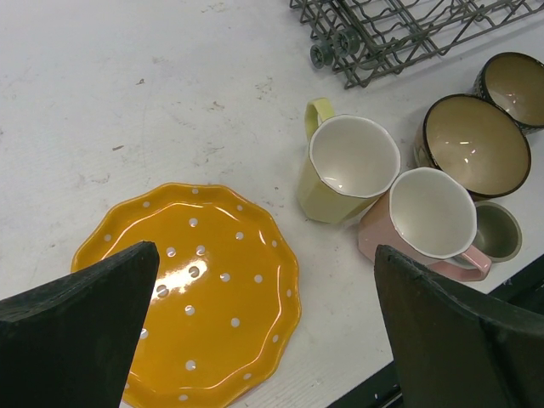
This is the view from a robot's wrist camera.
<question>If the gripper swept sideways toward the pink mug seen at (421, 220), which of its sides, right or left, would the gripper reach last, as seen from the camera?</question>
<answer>Right</answer>
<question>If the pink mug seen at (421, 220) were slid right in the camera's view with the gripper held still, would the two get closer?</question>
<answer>No</answer>
